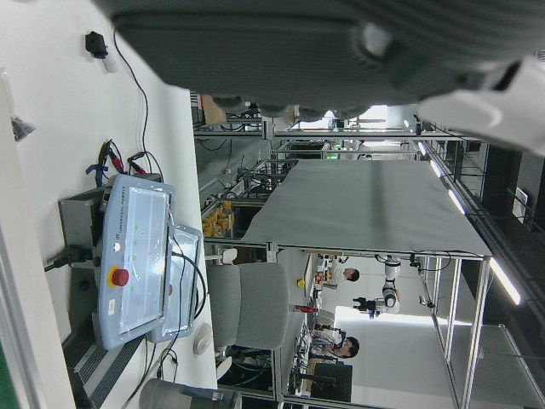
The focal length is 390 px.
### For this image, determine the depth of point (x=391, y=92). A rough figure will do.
approx. 98 mm

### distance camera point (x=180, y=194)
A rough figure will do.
approx. 1118 mm

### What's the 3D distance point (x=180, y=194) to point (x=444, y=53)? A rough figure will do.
approx. 1082 mm

